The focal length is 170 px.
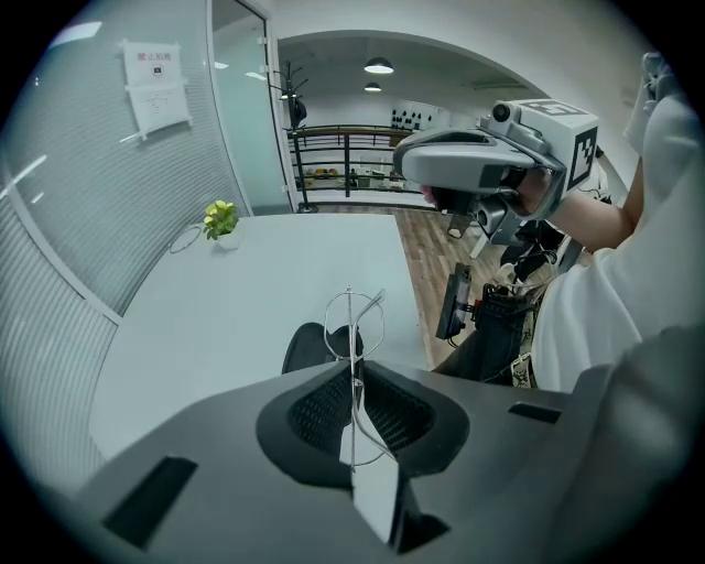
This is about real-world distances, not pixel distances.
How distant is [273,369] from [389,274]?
33.5 centimetres

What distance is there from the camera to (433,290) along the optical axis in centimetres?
132.0

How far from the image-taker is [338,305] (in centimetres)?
36.2

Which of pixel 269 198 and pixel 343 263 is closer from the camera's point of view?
pixel 343 263

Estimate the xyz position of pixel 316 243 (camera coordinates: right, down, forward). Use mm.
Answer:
(-111, -114, 491)

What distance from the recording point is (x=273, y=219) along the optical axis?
58.4 cm

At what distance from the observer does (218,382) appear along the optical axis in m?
0.243

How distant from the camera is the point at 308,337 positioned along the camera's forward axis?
29.0 cm

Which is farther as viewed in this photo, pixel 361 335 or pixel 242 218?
pixel 242 218

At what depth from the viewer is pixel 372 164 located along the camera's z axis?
1.799 metres

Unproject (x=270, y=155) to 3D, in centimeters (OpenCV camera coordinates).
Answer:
(-87.4, -132.6, 139.9)

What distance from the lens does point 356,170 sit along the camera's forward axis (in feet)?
6.211

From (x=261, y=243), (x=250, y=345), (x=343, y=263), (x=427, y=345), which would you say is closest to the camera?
(x=250, y=345)

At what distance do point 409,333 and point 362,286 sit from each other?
14.9cm

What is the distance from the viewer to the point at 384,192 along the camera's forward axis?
2.182 m

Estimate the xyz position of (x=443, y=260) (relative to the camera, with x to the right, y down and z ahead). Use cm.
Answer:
(89.7, -20.8, 153.3)

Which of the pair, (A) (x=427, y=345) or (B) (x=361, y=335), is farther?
(A) (x=427, y=345)

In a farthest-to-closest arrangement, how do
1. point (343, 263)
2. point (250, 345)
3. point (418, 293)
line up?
point (418, 293), point (343, 263), point (250, 345)

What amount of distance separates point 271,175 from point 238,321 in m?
1.880

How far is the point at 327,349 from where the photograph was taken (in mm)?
292

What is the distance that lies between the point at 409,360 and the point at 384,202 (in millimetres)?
2179

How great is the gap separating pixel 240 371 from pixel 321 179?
2.295 metres

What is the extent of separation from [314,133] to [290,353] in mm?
2168
